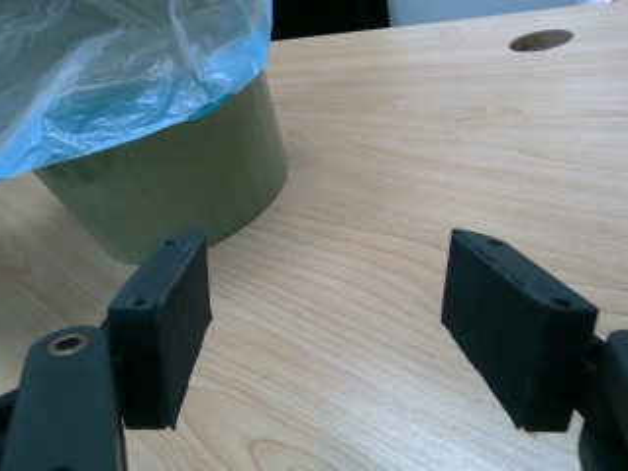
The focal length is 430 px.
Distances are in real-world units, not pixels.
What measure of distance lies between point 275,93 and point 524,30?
25.8 cm

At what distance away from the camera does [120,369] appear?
72 mm

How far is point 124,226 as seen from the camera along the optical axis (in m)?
0.27

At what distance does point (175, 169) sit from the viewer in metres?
0.25

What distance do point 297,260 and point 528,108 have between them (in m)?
0.20

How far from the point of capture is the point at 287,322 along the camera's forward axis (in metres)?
0.21

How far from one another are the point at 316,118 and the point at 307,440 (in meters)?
0.30

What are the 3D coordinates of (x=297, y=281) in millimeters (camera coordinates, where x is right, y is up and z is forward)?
(-10, -25, 236)

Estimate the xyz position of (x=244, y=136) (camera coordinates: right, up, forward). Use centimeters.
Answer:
(-4.5, 6.3, 27.0)

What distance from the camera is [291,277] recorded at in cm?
24.0

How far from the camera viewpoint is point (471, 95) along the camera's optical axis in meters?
0.35

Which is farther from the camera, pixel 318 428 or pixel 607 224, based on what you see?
pixel 607 224

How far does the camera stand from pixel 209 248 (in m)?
0.28

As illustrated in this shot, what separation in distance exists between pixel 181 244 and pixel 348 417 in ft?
0.34

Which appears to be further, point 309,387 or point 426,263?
point 426,263

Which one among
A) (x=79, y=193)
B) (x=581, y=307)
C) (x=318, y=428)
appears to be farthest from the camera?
(x=79, y=193)

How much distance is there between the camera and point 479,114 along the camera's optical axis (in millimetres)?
319
